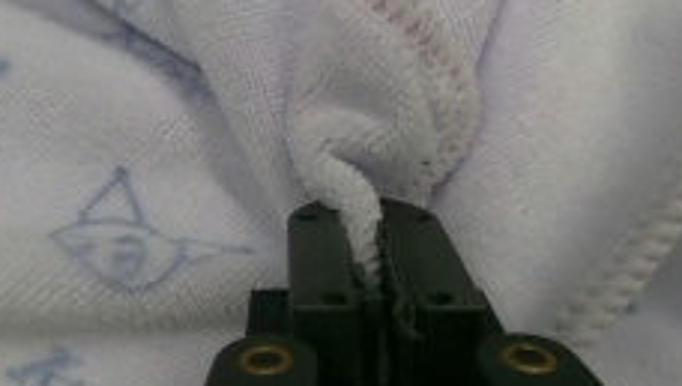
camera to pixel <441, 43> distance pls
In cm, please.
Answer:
It's about 11.3 centimeters away.
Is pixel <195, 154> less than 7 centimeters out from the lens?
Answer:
no
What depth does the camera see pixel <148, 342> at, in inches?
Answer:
4.0 inches, roughly.
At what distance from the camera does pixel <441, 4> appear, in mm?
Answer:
About 124 millimeters.
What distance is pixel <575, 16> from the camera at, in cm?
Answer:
Its depth is about 12.8 centimeters.
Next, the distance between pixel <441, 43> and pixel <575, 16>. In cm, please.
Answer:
~3.3 centimeters
